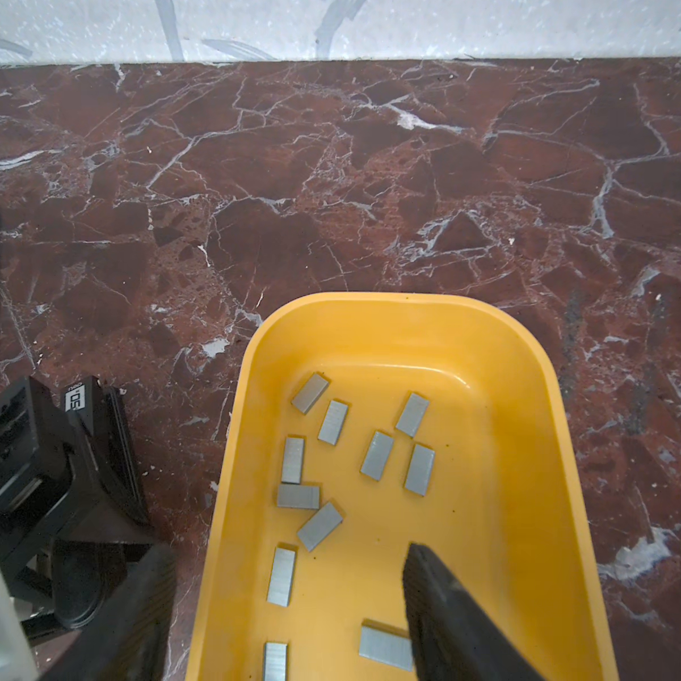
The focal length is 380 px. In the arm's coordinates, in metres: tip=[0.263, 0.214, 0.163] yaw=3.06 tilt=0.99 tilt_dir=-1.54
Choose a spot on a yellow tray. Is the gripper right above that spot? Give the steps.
Yellow tray: at (501, 516)
Spot straight below the gripper: (325, 569)
Gap right in the image: about 0.101 m
Gap up in the image: about 0.024 m
Image right, in the arm's axes = (cos(yaw), sin(yaw)) = (cos(3.06), sin(3.06)) = (-0.997, 0.082)
Image up, in the arm's axes = (-sin(yaw), cos(yaw)) = (-0.082, -0.997)
Move = gap right * image right + gap up * image up = 0.101 * (-0.997, 0.082) + 0.024 * (-0.082, -0.997) = (-0.103, -0.016) m
Goal = tip + move = (0.263, 0.214) + (-0.103, -0.016) = (0.160, 0.198) m
Distance to move = sqrt((-0.103)^2 + (-0.016)^2) = 0.104 m
Lined up (within 0.02 m)? 0.104 >= 0.02, so no
